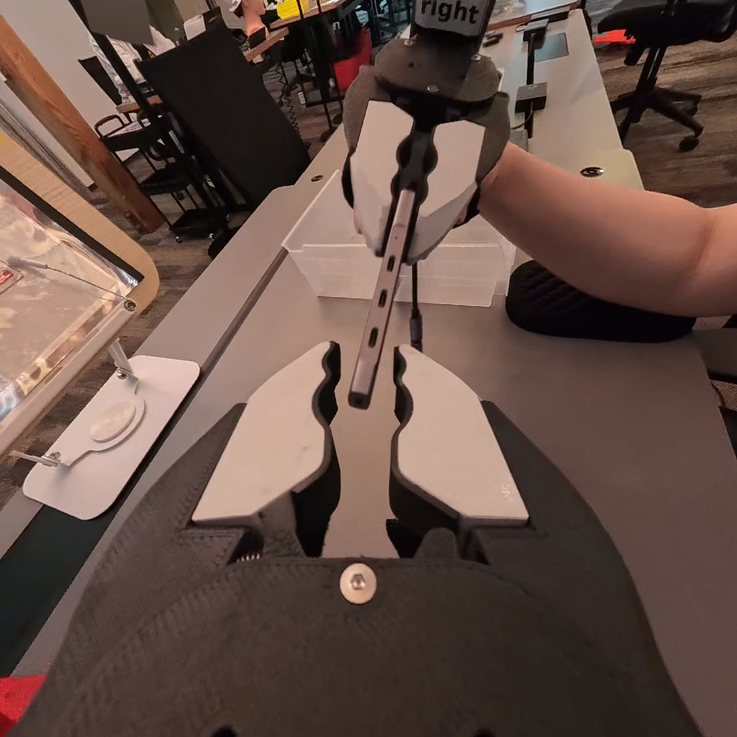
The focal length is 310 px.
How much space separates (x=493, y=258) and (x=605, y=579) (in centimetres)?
33.7

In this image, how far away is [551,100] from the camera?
801 mm

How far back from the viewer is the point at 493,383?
34.5 cm

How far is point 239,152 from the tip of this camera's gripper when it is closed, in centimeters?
100.8

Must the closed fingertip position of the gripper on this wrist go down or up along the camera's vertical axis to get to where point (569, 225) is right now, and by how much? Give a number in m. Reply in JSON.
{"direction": "up", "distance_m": 0.116}

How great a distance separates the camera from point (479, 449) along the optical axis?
0.257ft

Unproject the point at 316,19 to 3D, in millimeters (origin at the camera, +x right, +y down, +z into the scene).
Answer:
(-518, -3477, 3076)

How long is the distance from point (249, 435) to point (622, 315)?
401 millimetres

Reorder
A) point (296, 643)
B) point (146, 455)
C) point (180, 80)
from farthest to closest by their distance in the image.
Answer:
point (180, 80)
point (146, 455)
point (296, 643)

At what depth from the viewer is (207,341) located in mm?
498

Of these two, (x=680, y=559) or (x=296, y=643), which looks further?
(x=680, y=559)

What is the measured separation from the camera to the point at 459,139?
6.50 inches

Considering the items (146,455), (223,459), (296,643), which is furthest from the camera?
(146,455)

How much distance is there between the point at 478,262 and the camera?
34.9cm

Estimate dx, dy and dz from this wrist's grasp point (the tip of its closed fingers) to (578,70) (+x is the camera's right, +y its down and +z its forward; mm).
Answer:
(591, -830, 725)

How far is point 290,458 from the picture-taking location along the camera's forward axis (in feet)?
0.250

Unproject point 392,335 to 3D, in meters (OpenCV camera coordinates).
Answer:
(0.033, -0.045, 0.419)

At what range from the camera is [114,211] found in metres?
3.202

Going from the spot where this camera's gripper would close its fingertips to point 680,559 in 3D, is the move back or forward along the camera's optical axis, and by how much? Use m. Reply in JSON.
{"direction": "forward", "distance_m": 0.085}

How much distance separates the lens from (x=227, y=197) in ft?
7.821

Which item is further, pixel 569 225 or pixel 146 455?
pixel 146 455

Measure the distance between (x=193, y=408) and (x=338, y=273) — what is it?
10.73 inches

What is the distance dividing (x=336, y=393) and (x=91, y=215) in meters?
0.333

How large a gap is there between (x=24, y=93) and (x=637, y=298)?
329.5 centimetres

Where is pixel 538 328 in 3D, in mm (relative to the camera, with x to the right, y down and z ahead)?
(200, -48, 364)

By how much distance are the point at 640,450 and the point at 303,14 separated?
14.443 ft

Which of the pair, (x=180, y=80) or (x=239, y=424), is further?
(x=180, y=80)
